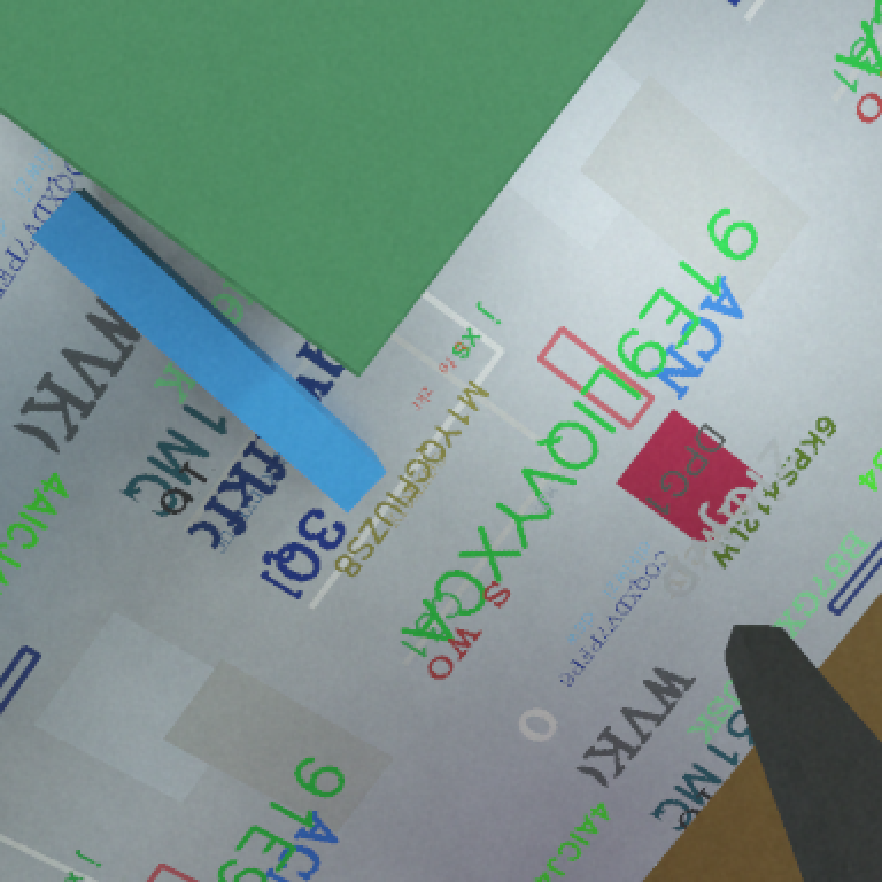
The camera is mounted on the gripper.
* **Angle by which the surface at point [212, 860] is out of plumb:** 90°
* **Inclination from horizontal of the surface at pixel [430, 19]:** 0°
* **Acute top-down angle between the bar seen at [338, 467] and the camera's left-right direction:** 45°
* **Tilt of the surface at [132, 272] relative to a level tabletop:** 0°
